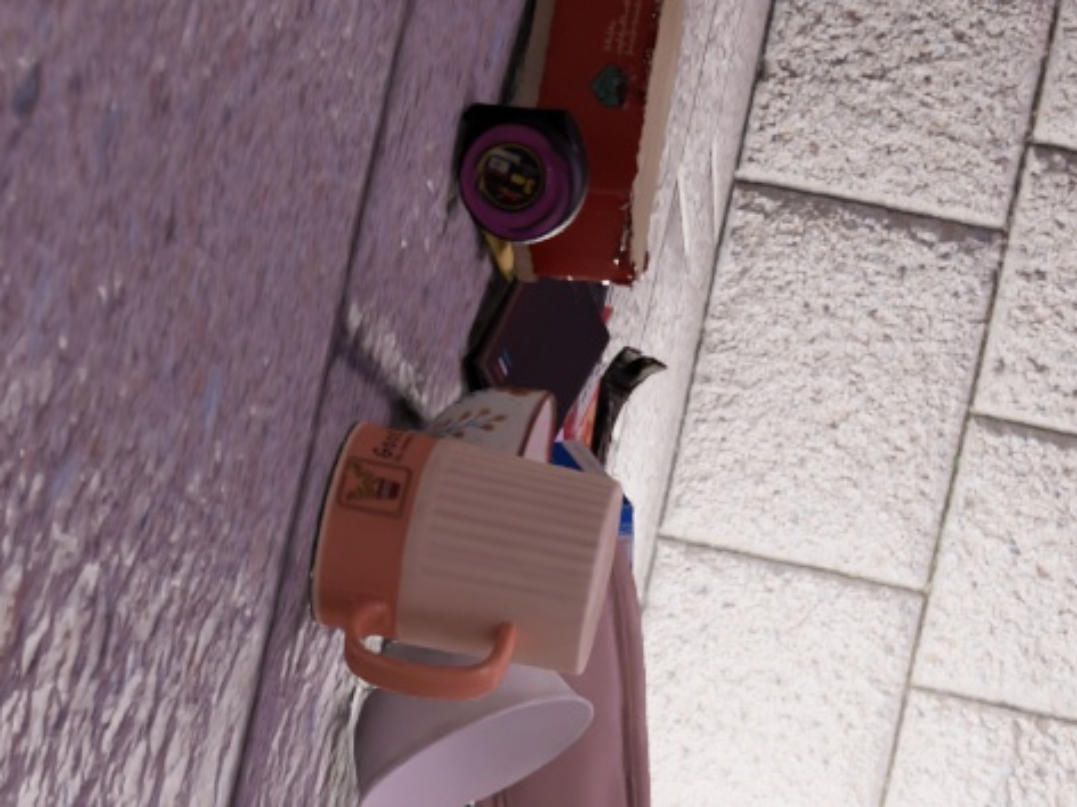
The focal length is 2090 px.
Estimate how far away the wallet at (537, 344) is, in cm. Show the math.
Edges: (606, 292), (558, 421)
Actual size ≈ 7.2 cm
Size in pixels = sqrt((606 - 558)^2 + (421 - 292)^2) = 138 px
Distance = focal length * actual size / size in pixels = 2090 * 7.2 / 138 = 109.0 cm
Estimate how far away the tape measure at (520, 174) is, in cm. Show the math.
Edges: (520, 106), (520, 244)
Actual size ≈ 6.0 cm
Size in pixels = 244 - 106 = 138 px
Distance = focal length * actual size / size in pixels = 2090 * 6.0 / 138 = 90.9 cm
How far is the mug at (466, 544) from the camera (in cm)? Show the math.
Edges: (315, 545), (604, 600)
Actual size ≈ 11.4 cm
Size in pixels = sqrt((604 - 315)^2 + (600 - 545)^2) = 294 px
Distance = focal length * actual size / size in pixels = 2090 * 11.4 / 294 = 81.0 cm
